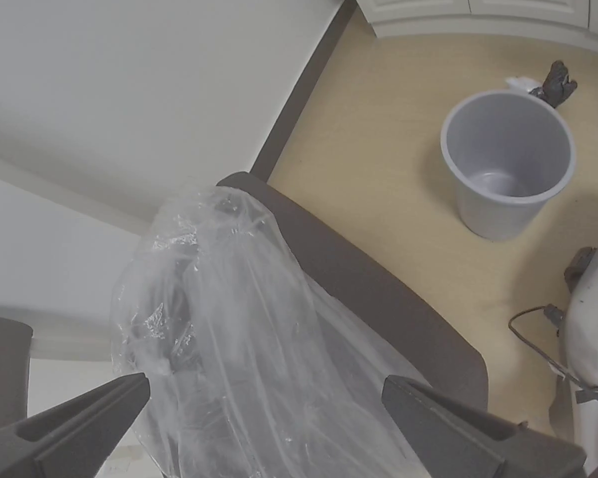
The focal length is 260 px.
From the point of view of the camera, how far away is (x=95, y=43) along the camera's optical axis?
0.41 metres

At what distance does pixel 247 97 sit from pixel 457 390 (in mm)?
909

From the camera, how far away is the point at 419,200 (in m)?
0.65

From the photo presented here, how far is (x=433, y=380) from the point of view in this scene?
14.2cm

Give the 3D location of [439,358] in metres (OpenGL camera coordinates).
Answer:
(0.093, -0.075, -0.149)

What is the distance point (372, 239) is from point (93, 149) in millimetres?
747

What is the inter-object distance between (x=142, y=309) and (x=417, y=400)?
0.869 ft

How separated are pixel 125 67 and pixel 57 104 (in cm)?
19.2

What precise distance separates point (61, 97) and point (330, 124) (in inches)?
32.40

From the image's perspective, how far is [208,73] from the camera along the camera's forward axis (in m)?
0.66

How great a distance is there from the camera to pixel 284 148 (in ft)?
3.21

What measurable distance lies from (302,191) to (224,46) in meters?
0.53

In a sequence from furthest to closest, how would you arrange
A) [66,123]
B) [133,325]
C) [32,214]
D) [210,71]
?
[210,71]
[66,123]
[32,214]
[133,325]

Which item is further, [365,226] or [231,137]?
[231,137]

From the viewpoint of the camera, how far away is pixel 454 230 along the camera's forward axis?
577 millimetres

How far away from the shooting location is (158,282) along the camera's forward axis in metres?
0.24

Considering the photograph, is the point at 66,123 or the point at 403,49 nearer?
the point at 66,123

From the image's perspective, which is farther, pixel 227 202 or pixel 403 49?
pixel 403 49

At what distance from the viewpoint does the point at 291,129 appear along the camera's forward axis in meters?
0.98

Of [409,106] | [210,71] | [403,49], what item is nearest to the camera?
[210,71]

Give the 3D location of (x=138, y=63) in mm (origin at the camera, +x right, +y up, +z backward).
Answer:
(-394, 460, -507)

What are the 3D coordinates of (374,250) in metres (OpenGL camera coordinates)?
(0.196, -0.029, -0.666)

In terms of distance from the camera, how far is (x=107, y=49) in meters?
0.44
